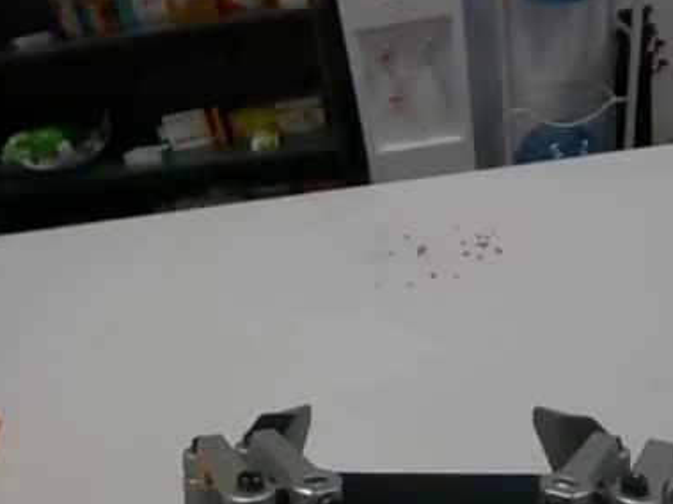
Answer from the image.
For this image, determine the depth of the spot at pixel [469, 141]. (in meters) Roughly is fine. 1.59 m.
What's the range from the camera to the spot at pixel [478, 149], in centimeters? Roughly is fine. 194 cm.
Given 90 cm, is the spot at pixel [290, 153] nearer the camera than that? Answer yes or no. No.
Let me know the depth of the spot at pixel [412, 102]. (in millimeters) 1571 mm.
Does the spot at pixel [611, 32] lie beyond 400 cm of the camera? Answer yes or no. No.
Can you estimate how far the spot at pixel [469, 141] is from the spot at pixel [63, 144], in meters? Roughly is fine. 1.22 m.
